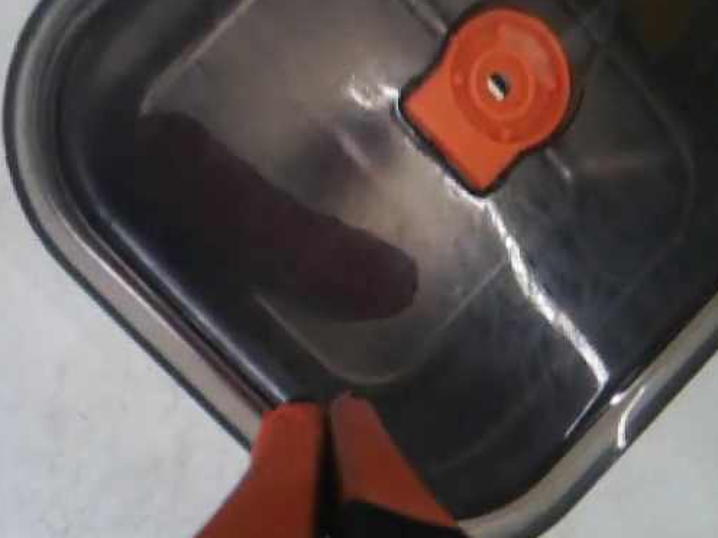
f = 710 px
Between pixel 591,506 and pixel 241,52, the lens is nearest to pixel 241,52.
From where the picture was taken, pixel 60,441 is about 21 cm away.
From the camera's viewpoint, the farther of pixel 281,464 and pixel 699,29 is pixel 699,29.
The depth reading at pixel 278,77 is 22 cm.
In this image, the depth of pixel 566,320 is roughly 23 cm.
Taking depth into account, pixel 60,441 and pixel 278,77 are 13 cm apart.
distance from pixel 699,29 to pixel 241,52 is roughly 13 cm
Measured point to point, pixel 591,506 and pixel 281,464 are 19 cm apart.
